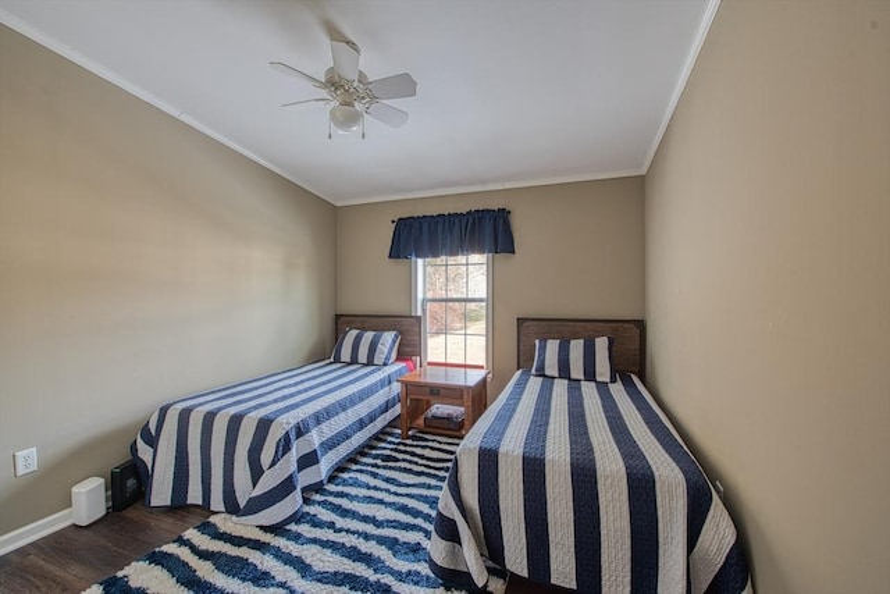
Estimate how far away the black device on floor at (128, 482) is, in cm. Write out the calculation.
Endpoints: (124, 461), (127, 508)
True span: about 26.6 cm
Span in the image = sqrt((127 - 124)^2 + (508 - 461)^2) = 47 px
Focal length: about 330 px
Depth = focal length * true span / span in the image = 330 * 26.6 / 47 = 186.8 cm
